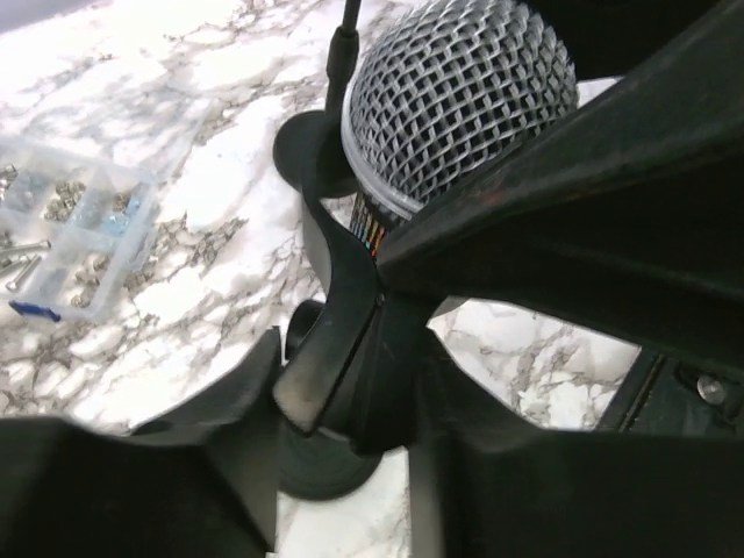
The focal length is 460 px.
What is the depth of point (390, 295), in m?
0.110
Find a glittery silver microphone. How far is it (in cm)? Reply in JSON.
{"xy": [466, 78], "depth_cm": 8.7}
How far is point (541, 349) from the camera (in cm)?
44.9
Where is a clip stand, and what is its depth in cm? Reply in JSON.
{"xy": [298, 133], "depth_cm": 48.0}
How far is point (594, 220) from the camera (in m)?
0.073
